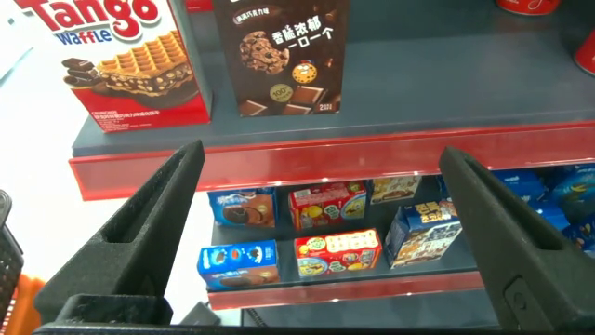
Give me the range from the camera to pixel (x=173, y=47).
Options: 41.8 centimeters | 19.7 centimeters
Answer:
19.7 centimeters
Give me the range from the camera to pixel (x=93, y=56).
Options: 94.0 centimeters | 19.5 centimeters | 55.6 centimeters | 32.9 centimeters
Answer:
19.5 centimeters
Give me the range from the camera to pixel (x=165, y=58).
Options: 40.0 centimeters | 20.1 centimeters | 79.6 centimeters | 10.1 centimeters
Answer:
20.1 centimeters
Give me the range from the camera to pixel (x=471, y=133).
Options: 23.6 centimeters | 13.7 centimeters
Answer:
23.6 centimeters
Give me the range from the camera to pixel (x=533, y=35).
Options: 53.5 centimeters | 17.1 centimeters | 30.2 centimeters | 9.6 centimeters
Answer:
30.2 centimeters
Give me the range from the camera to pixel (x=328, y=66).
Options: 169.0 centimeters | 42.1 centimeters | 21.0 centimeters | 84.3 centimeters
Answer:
21.0 centimeters
